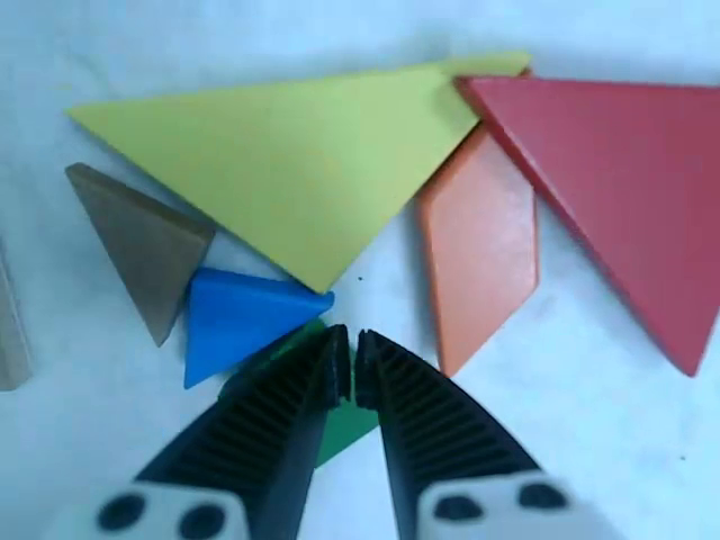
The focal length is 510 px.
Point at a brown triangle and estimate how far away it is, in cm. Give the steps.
Pixel: (141, 242)
Edges: (109, 258), (188, 215)
Size in pixels = √((188 − 109)² + (258 − 215)²) = 90 px
True size ≈ 2.2 cm
Depth = focal length × true size / size in pixels = 510 × 2.2 / 90 = 12.5 cm
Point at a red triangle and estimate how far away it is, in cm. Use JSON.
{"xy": [608, 179], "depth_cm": 10.7}
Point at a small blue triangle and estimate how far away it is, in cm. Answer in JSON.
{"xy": [242, 322], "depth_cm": 12.7}
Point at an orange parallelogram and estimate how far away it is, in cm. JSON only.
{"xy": [479, 258], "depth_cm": 11.7}
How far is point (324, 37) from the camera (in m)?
0.108
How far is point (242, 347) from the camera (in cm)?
13.0
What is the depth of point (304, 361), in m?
0.115
